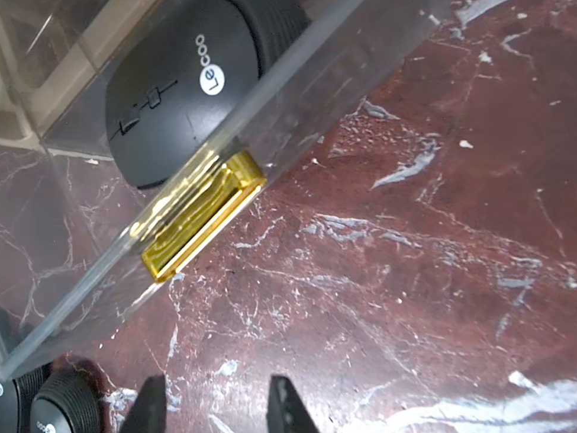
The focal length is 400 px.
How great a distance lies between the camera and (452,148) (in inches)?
8.47

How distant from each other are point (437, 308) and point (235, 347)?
118 millimetres

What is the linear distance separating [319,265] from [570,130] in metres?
0.129

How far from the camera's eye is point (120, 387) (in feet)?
0.966

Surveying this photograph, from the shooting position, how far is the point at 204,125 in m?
0.134

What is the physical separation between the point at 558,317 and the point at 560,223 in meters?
0.038

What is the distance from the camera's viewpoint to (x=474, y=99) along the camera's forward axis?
0.211 meters

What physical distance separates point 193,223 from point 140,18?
12.9cm

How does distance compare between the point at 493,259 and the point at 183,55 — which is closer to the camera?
the point at 183,55

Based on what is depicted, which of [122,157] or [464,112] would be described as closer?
[122,157]

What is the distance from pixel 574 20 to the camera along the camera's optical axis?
197mm

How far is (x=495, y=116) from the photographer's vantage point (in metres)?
0.209

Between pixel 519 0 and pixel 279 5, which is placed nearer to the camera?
pixel 279 5

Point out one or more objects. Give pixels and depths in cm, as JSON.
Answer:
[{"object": "gold handle", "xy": [196, 218], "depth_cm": 11.6}]

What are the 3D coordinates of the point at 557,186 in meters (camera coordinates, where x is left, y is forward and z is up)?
(-0.115, 0.202, 0.014)

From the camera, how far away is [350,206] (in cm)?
23.3

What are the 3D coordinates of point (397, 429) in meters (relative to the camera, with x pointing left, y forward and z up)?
(-0.051, 0.227, -0.097)

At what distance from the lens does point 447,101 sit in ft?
0.707
